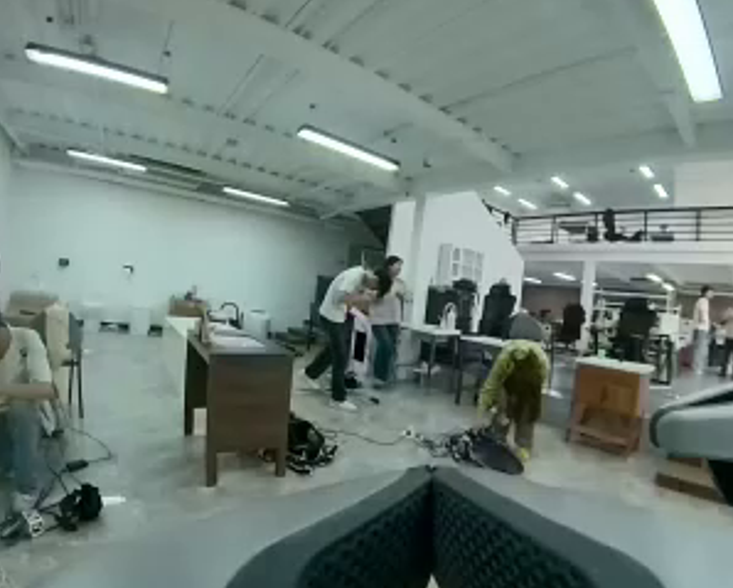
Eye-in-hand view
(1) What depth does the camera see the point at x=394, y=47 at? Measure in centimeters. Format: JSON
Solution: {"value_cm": 240.7}
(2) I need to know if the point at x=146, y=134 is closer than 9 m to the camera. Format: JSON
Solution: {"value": true}
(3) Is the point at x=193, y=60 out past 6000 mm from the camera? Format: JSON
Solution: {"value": false}
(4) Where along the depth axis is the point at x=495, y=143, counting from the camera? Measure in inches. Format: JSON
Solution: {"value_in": 145.5}
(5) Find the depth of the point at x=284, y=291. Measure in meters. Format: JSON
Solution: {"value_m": 6.969}
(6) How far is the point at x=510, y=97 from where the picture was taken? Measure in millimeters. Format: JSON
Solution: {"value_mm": 2763}
